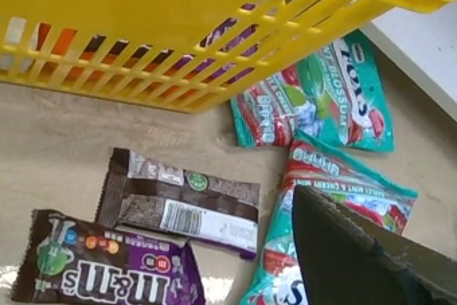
Q: From the camera's view, to catch the purple packet at pixel x=79, y=264 before it topples sideways into the brown packet at pixel x=148, y=194, put the support on its right or left side?
1) left
2) right
A: 2
Q: Would the right arm have the shorter reach to the yellow basket at pixel x=55, y=8, if arms stood at the photo's left and right edges?
1) no
2) yes
A: 1
Q: Which side edge of the image, left or right, would the purple packet at pixel x=79, y=264 reach first if pushed sideways along the shortest route out?
1) right
2) left
A: 2
Q: If a printer prints this photo starting from its top edge, which of the brown packet at pixel x=148, y=194 or the purple packet at pixel x=79, y=264 gets printed first?
1) the purple packet
2) the brown packet
A: 2
